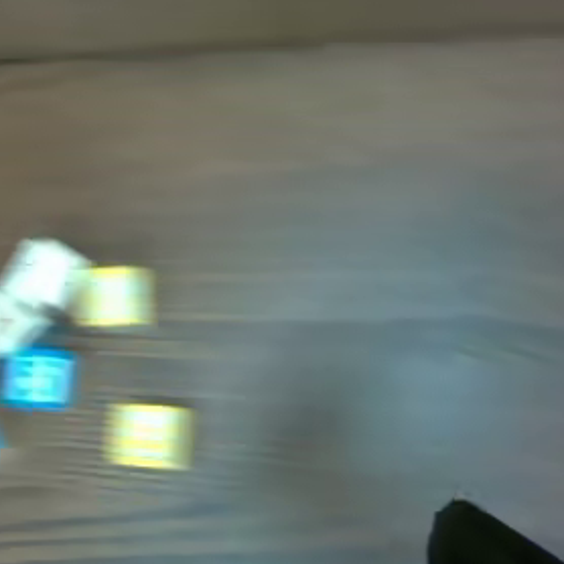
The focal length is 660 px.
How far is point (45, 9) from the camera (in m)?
0.369
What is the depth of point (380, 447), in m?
0.326
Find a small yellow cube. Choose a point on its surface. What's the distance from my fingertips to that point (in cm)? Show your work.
Where the fingertips would meet: at (187, 533), depth ≈ 9.5 cm
Small yellow cube: at (147, 427), depth ≈ 32.4 cm
Forward = object depth - fingertip depth = 32.4 - 9.5 = 22.9 cm
Right of the fingertips ≈ -2.0 cm
Down from the fingertips ≈ 3.2 cm
Straight-line distance = √(forward² + right² + down²) = √(22.9² + (-2.0)² + 3.2²) = 23.2 cm
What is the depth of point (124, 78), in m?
0.399
